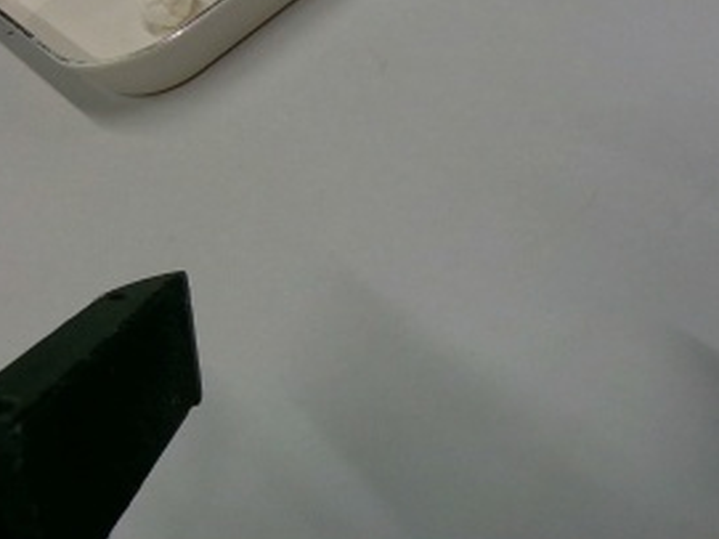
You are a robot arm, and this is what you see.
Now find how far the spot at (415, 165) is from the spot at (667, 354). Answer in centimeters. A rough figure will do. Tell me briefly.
I get 7 cm.
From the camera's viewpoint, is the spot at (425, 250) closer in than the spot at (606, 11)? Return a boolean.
True
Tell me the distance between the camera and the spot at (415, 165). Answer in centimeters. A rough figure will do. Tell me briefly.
About 14 cm.
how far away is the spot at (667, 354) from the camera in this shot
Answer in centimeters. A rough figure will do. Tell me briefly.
The camera is 10 cm from the spot at (667, 354).
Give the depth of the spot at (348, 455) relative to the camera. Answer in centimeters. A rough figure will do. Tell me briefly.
Estimated at 11 cm.
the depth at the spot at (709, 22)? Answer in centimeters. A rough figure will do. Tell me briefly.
Looks like 14 cm.
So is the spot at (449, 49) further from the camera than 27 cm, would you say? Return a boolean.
False
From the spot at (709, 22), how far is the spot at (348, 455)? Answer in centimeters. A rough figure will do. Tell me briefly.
Looks like 14 cm.
